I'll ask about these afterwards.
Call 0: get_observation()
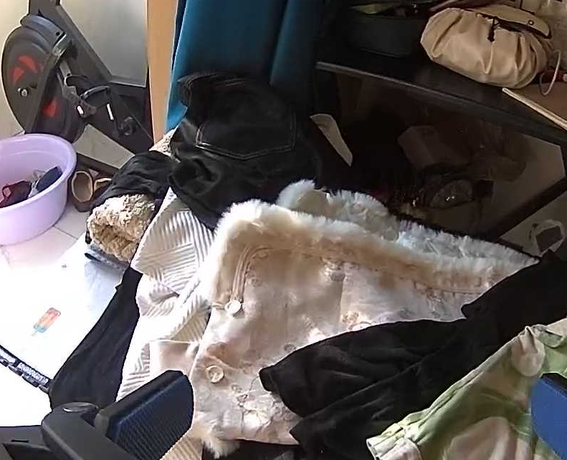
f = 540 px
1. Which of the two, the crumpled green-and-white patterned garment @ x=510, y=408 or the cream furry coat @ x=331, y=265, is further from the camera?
the cream furry coat
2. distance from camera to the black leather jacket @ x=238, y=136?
approximately 31.3 in
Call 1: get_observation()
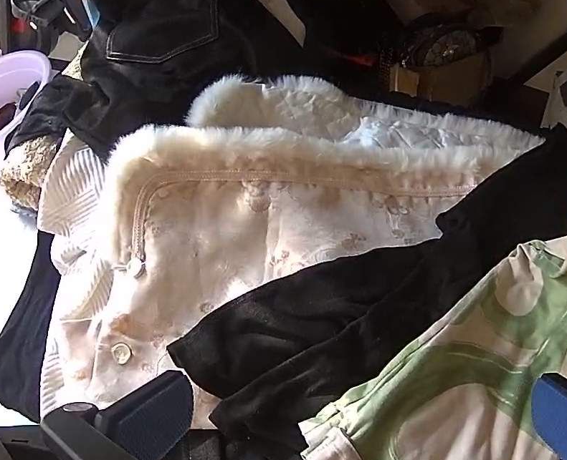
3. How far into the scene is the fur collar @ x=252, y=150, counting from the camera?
approximately 20.1 in
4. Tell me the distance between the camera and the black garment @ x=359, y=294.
approximately 18.0 in
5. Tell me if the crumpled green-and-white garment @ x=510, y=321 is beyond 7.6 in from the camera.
yes
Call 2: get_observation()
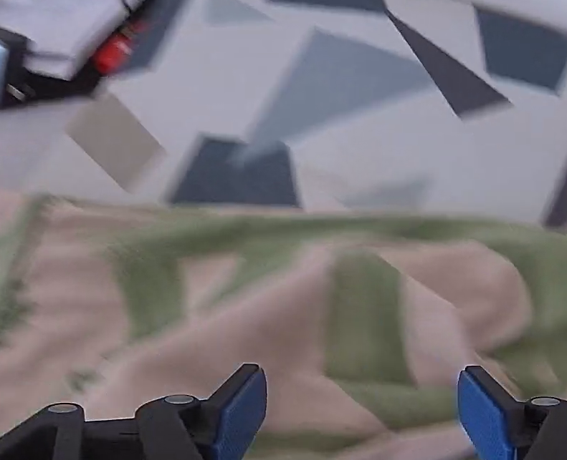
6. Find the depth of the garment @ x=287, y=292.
approximately 9.3 in
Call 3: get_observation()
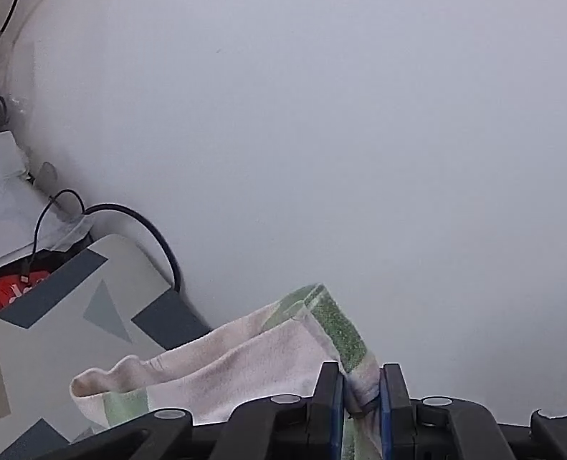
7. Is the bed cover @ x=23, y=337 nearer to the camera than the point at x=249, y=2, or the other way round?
the bed cover @ x=23, y=337
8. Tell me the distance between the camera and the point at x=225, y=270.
approximately 22.7 in
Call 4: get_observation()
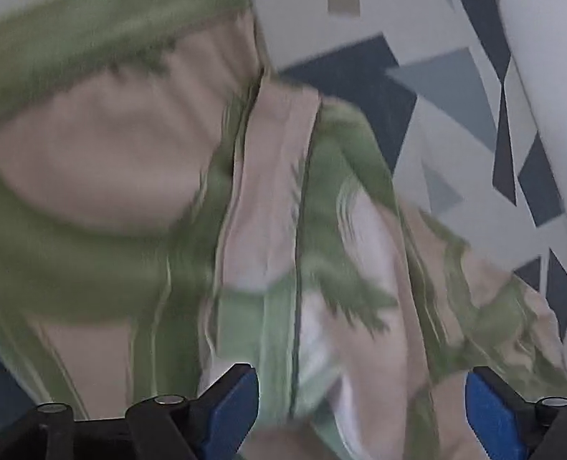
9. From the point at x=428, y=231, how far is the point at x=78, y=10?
approximately 10.8 in
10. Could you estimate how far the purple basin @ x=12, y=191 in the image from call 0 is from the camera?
approximately 63.7 in
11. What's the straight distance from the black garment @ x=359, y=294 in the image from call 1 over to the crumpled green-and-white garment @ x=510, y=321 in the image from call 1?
approximately 5.5 in
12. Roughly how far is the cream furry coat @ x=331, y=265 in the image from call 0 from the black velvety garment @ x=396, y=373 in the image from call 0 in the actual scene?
approximately 6.1 in
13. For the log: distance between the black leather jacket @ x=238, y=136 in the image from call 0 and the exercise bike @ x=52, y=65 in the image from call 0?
approximately 39.5 in
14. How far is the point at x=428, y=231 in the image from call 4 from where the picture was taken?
approximately 14.5 in
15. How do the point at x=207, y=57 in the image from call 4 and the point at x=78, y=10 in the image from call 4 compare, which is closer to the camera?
the point at x=78, y=10 in the image from call 4
